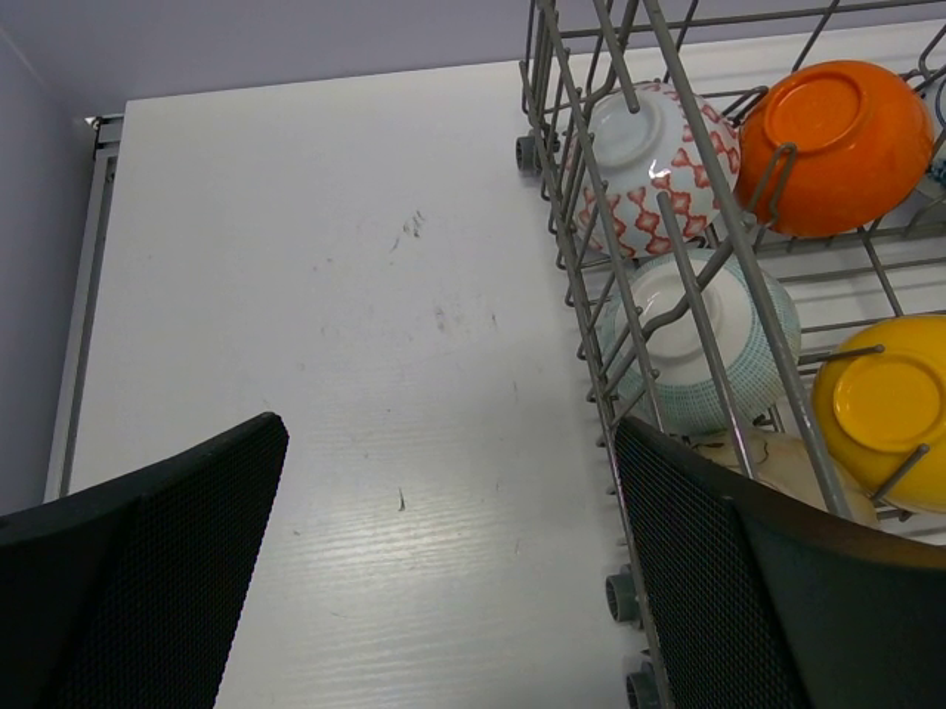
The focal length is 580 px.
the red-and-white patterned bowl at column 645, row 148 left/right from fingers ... right: 4.1 inches
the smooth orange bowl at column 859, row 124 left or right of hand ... right
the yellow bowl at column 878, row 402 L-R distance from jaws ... right: 8.4 inches
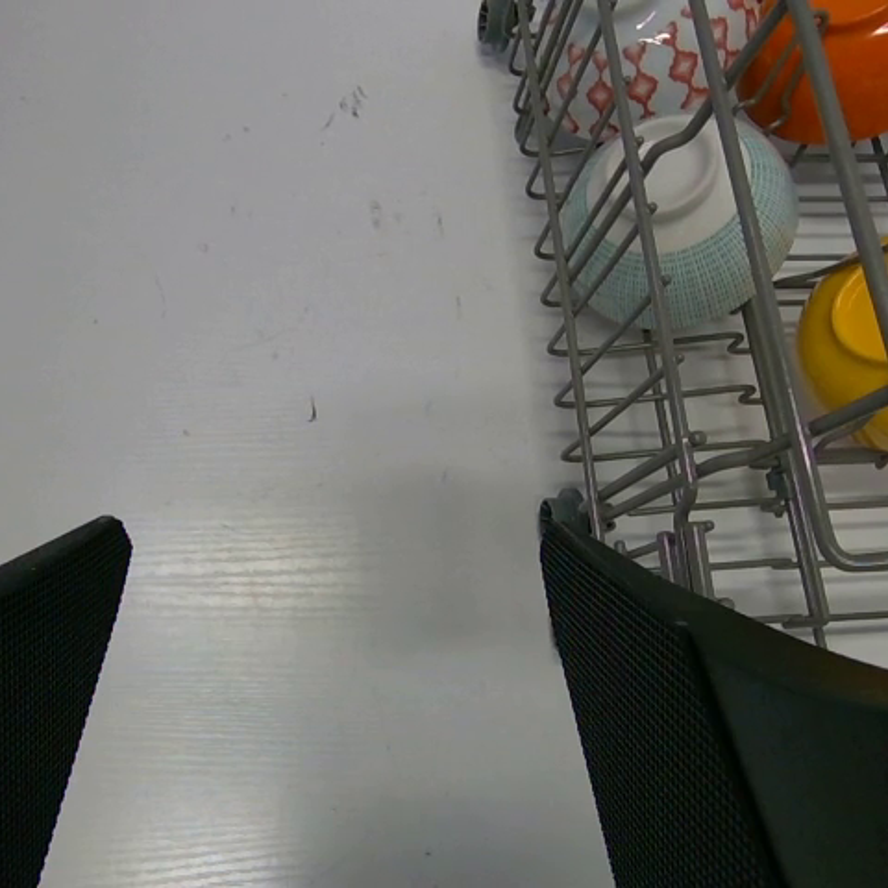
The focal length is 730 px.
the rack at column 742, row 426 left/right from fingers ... right: 8.5 inches
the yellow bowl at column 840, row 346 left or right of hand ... right
